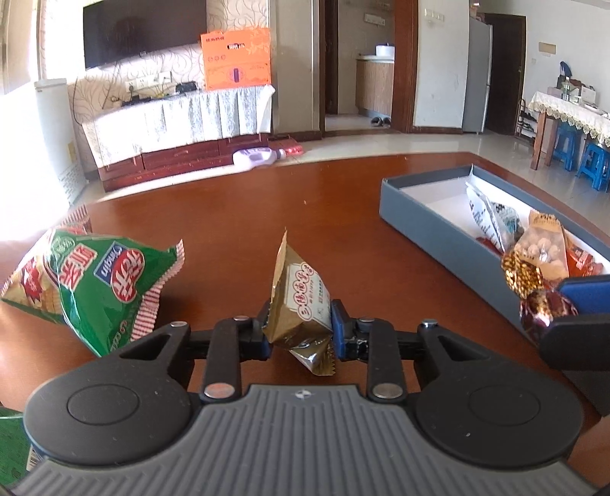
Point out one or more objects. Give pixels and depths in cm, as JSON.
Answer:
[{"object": "gold pastry packet", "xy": [297, 301], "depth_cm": 12.3}, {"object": "desk", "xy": [343, 214], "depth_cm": 30.4}, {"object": "green chip bag", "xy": [95, 279], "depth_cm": 13.5}]

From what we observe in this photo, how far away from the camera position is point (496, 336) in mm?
160

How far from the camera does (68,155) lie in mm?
1351

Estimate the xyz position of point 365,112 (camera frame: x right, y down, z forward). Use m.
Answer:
(0.767, -1.584, 3.317)

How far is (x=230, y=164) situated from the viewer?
176.7cm

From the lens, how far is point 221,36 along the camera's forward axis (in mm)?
1278

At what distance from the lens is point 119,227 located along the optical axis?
29.1 centimetres

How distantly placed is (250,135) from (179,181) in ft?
1.73

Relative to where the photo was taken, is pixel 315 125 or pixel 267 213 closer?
pixel 267 213

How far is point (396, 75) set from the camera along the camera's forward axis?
241.8 cm

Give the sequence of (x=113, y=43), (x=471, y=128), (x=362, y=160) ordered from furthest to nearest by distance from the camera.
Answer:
(x=471, y=128)
(x=113, y=43)
(x=362, y=160)

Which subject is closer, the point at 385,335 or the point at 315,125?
the point at 385,335

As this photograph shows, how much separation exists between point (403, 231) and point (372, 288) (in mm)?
85

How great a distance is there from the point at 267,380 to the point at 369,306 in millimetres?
90

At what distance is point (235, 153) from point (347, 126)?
1.49m

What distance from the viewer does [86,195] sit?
1505 millimetres

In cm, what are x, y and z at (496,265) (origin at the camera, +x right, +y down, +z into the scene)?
(14.1, 2.1, 17.6)

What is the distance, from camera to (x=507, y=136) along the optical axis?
3197 mm
